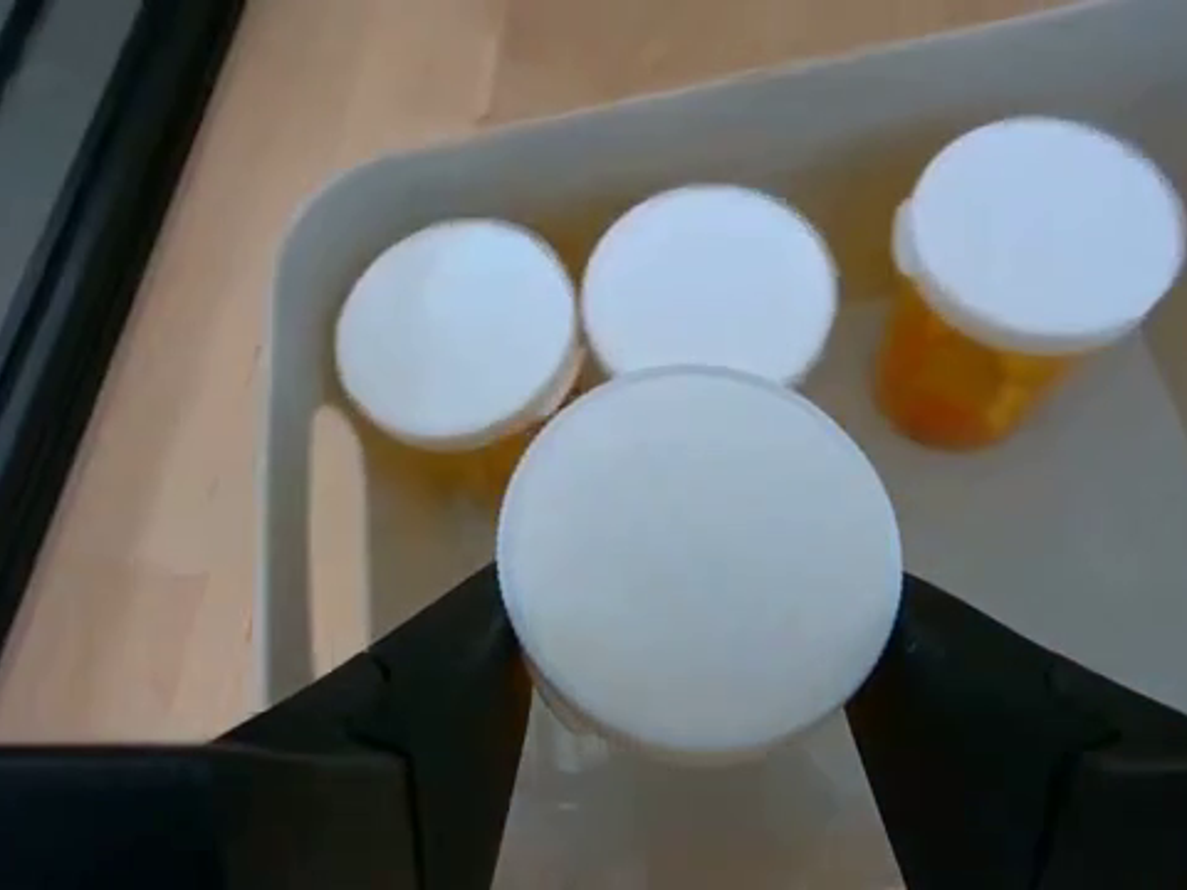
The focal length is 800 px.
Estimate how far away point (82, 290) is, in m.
0.22
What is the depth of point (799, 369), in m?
0.14
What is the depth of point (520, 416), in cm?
14.1
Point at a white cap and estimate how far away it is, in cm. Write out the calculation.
Location: (698, 535)
Edges: (606, 383), (792, 735)
Apparent span = √((792 − 606)² + (735 − 383)²) = 398 px
Actual span ≈ 4.4 cm
Distance = focal length × actual span / apparent span = 800 × 4.4 / 398 = 8.8 cm
